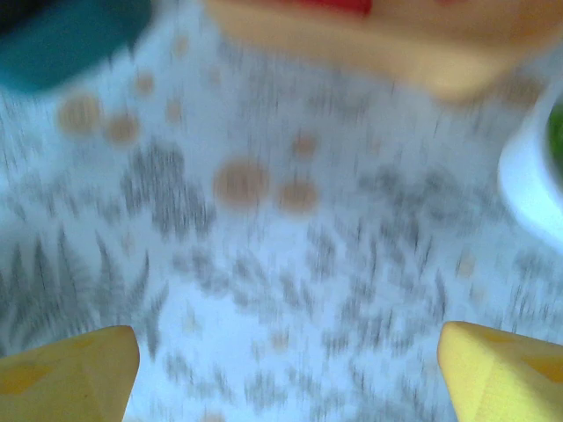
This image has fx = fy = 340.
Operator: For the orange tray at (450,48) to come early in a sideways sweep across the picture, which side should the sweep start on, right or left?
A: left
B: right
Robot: B
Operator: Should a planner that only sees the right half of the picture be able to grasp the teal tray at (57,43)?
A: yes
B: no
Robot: B
